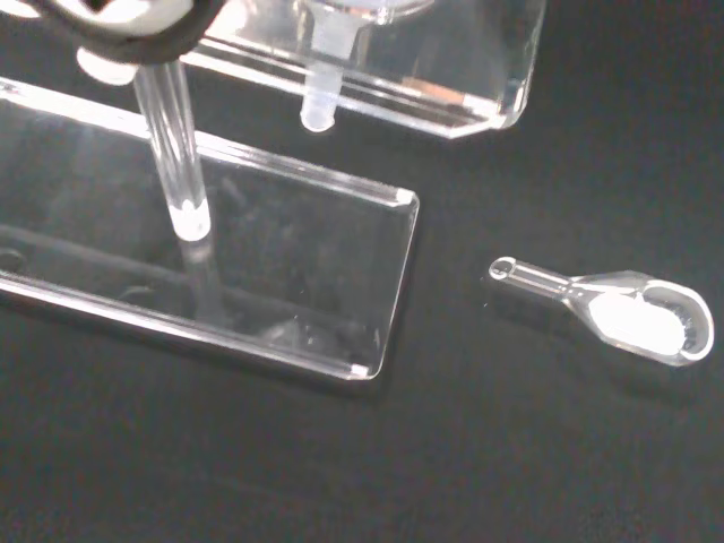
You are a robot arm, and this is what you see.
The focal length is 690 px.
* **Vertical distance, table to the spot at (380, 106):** 7.0 inches
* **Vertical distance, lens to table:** 11.7 inches
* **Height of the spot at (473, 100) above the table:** 7.2 inches
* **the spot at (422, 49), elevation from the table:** 7.2 inches
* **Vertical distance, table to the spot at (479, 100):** 7.2 inches
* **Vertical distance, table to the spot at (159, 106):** 4.2 inches
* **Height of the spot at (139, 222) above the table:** 0.0 inches
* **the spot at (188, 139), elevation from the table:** 3.2 inches
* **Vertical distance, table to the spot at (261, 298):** 0.0 inches
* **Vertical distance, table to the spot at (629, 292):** 0.6 inches
